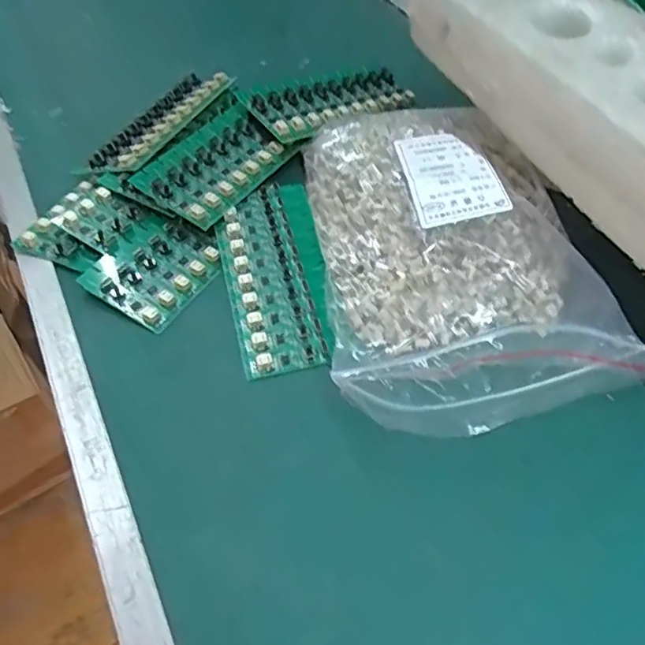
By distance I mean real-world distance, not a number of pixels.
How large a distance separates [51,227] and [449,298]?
25.2 centimetres

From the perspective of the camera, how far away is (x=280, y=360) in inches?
12.79

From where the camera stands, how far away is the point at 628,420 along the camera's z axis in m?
0.284

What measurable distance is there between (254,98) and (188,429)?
243 mm

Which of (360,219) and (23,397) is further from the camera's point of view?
(23,397)

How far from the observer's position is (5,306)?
2.708 ft

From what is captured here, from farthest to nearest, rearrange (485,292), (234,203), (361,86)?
(361,86) > (234,203) > (485,292)

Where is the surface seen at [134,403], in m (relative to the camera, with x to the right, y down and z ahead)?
(-0.098, 0.042, 0.315)

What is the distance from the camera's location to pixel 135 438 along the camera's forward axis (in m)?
0.302

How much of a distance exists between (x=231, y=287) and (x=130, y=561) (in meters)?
0.155

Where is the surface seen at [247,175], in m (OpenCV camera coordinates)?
(-0.050, -0.097, 0.396)

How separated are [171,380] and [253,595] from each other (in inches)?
4.70

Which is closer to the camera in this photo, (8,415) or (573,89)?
(573,89)

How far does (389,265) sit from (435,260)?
2.7 centimetres

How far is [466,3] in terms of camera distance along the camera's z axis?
1.074ft

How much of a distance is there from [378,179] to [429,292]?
0.081m

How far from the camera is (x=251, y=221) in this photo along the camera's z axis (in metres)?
0.385

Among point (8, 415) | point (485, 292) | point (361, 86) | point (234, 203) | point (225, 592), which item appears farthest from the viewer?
point (8, 415)

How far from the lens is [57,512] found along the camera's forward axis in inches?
42.71

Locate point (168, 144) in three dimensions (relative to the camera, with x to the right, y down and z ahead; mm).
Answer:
(-108, -124, 421)

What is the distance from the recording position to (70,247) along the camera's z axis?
1.238 feet

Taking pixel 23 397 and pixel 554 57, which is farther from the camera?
pixel 23 397

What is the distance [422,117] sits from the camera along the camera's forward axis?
40.9cm
